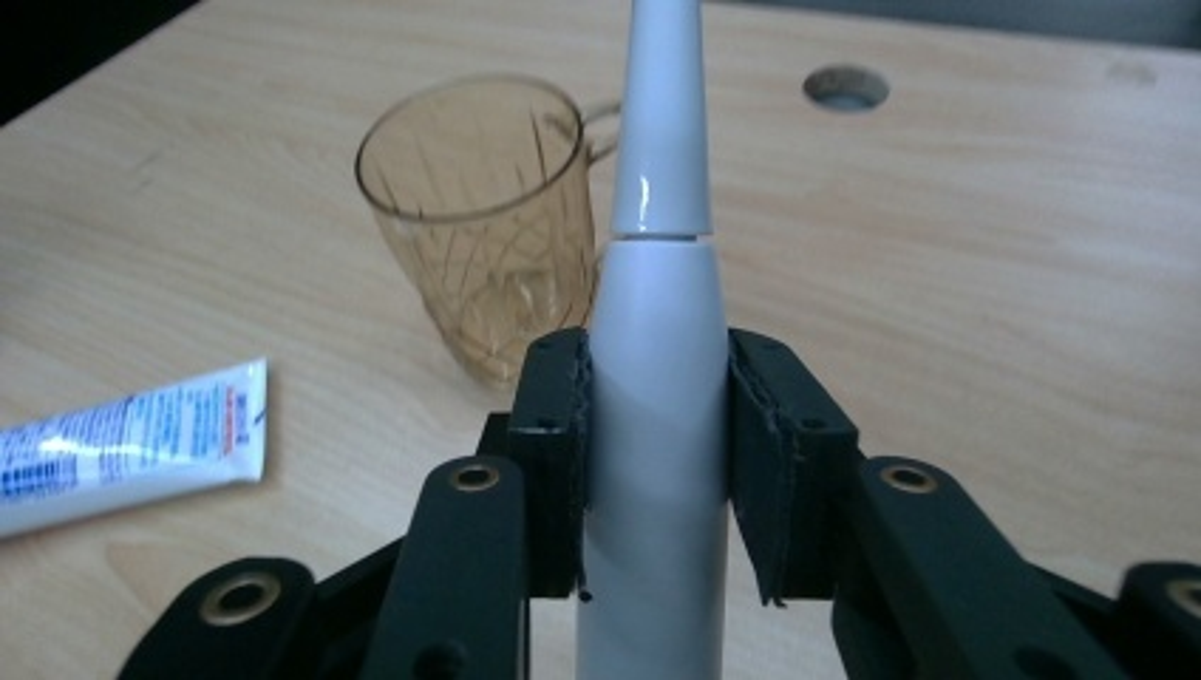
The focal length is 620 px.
> When the toothpaste tube is dragged toward the photo's centre, which side of it leads, left or right?
right
> A gripper sweeps horizontally across the image from the left edge to the right edge. Which does it pass first, the cup or the toothpaste tube?
the toothpaste tube
> If you convert top-origin pixel y to y-up coordinates using y' = height - y, which has the larger y', the cup or the toothpaste tube?
the cup
